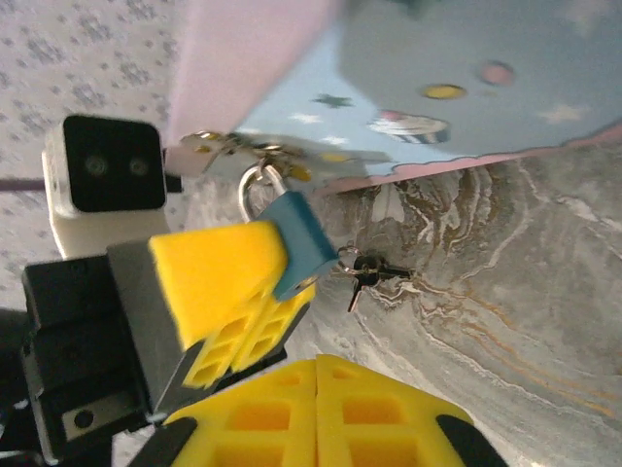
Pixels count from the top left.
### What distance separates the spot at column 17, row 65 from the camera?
578 millimetres

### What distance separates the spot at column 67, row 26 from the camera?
605 millimetres

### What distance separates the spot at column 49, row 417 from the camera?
115 millimetres

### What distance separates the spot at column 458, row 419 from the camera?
62 millimetres

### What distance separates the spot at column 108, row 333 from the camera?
131 millimetres

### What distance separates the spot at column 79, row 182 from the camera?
144 millimetres

